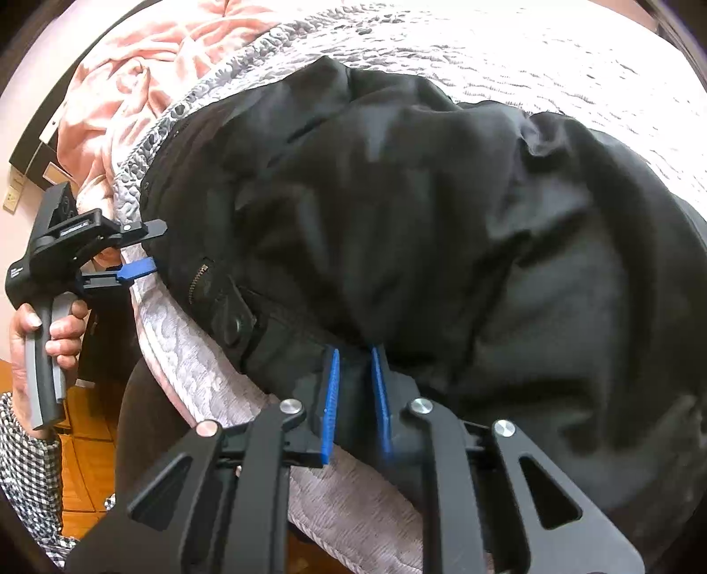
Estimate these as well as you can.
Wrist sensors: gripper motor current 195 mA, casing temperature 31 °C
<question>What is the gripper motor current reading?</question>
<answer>195 mA</answer>
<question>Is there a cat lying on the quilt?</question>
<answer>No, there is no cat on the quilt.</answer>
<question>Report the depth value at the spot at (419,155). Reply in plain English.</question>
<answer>Close to 11.1cm.</answer>
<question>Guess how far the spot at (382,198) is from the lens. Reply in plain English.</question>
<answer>Roughly 11.7cm.</answer>
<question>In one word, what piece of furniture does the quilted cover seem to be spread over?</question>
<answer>Bed</answer>
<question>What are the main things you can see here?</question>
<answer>Black garment, pale quilt, peach fabric, hand holding a gripper</answer>
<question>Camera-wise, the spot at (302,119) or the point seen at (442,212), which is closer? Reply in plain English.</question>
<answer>The point seen at (442,212) is closer.</answer>
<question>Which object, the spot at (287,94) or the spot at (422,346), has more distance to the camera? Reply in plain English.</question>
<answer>The farther one is the spot at (287,94).</answer>
